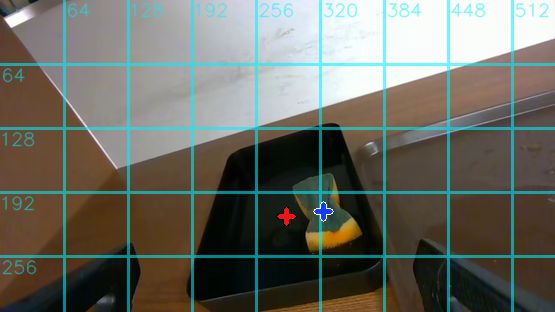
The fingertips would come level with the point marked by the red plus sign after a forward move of 220 millimeters.
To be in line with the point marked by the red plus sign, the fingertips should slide 10 millimeters to the right.
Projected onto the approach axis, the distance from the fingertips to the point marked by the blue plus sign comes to 175 millimeters.
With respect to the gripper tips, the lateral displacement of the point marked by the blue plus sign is 49 millimeters to the right.
